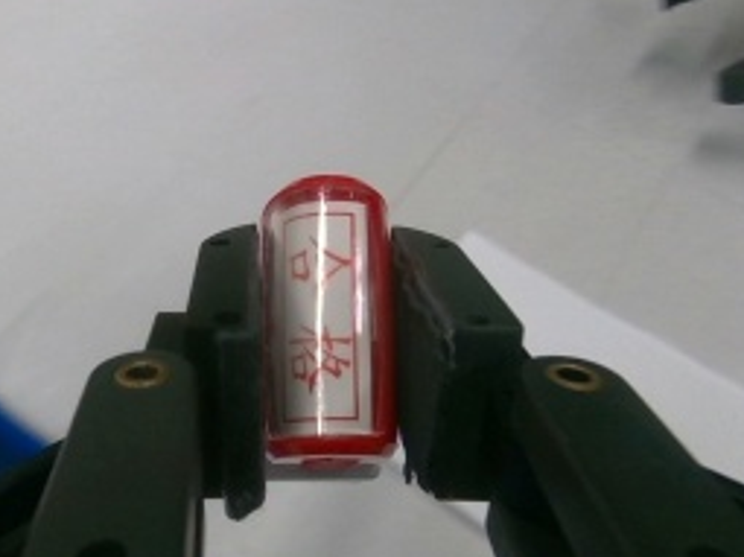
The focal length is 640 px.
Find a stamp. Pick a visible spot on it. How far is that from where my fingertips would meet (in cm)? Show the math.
Where the fingertips would meet: pixel (308, 314), depth ~ 10.8 cm
Stamp: pixel (325, 319), depth ~ 10.2 cm
Ahead = object depth - fingertip depth = 10.2 - 10.8 = -0.6 cm
Right of the fingertips ~ 0.2 cm
Down from the fingertips ~ 0.1 cm
Distance = sqrt(ahead**2 + right**2 + down**2) = sqrt((-0.6)**2 + 0.2**2 + 0.1**2) = 0.6 cm
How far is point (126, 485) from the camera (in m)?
0.06
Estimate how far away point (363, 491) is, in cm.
21.4
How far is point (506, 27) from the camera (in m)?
0.34
